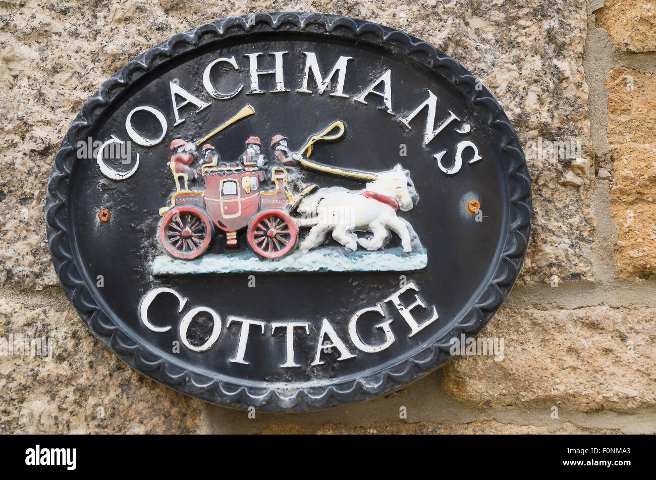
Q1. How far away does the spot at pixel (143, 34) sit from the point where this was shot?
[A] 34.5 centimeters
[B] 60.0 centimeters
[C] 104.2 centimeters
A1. [B] 60.0 centimeters

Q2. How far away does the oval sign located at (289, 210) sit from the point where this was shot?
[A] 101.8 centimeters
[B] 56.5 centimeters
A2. [B] 56.5 centimeters

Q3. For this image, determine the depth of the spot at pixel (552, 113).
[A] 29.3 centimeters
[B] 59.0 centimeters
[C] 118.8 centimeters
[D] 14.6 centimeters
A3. [B] 59.0 centimeters

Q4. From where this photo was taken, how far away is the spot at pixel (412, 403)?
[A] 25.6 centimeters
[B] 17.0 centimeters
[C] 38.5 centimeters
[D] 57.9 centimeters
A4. [D] 57.9 centimeters

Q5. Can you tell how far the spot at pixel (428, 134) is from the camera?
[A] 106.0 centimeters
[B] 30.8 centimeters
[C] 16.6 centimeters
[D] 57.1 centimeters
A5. [D] 57.1 centimeters

